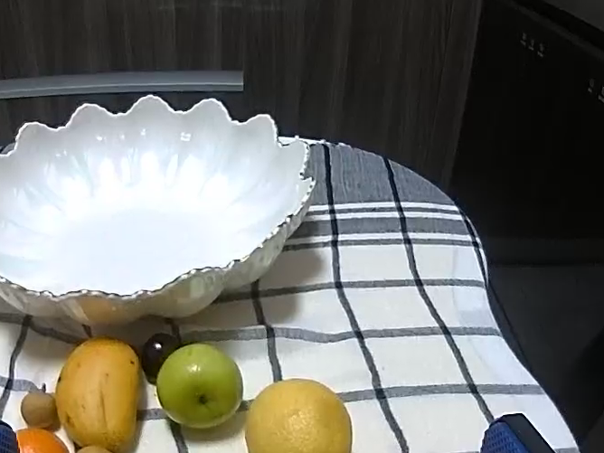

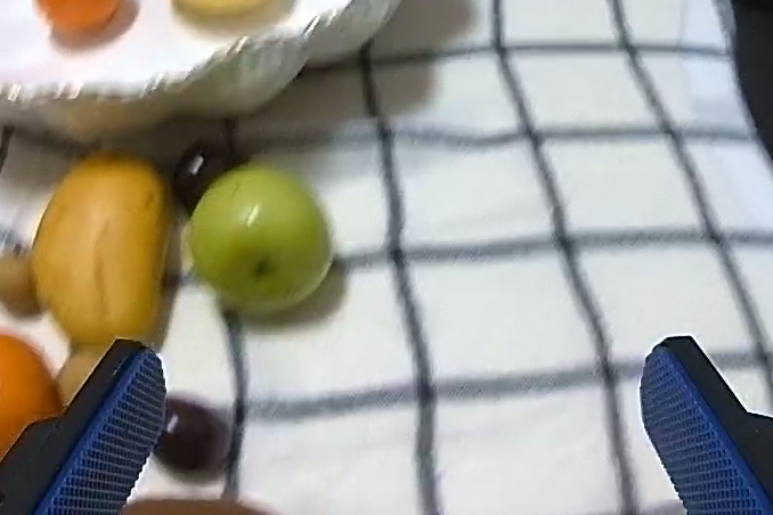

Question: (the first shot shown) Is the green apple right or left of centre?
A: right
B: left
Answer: B

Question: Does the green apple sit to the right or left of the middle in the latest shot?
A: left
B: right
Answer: A

